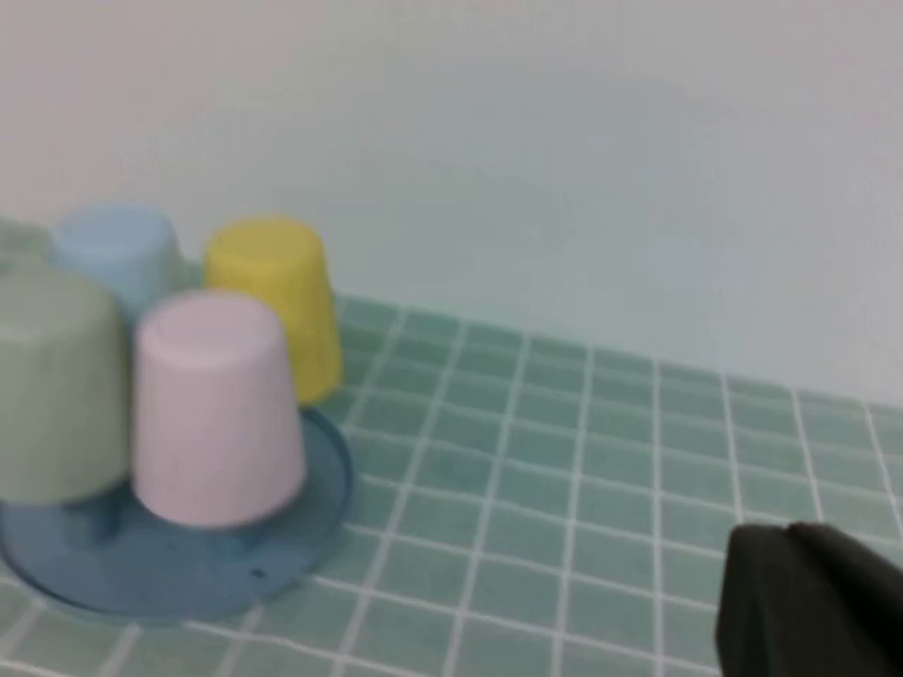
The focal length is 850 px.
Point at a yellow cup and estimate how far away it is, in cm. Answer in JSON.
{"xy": [264, 257], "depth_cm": 39.7}
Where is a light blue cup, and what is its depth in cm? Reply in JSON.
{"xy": [123, 246], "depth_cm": 39.2}
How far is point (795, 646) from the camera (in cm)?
8.4
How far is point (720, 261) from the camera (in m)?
0.544
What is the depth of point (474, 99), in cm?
52.1
